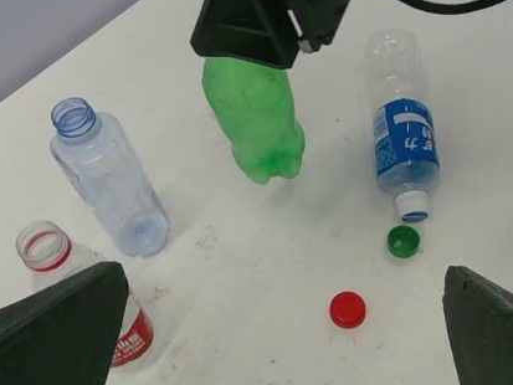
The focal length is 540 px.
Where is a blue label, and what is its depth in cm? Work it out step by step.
Location: (404, 138)
Opposite edges: (375, 140), (433, 130)
Span in pixels = sqrt((433 - 375)**2 + (140 - 130)**2) = 59 px
True span ~ 5.6 cm
Depth = focal length * true span / span in pixels = 540 * 5.6 / 59 = 51.3 cm
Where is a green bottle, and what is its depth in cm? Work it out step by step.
Location: (247, 88)
Opposite edges: (221, 126), (293, 105)
Span in pixels = sqrt((293 - 221)**2 + (126 - 105)**2) = 75 px
True span ~ 5.6 cm
Depth = focal length * true span / span in pixels = 540 * 5.6 / 75 = 40.3 cm
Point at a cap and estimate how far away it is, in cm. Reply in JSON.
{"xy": [411, 201], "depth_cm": 51.1}
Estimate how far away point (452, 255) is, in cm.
50.8
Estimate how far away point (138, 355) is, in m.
0.448
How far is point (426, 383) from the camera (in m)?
0.446
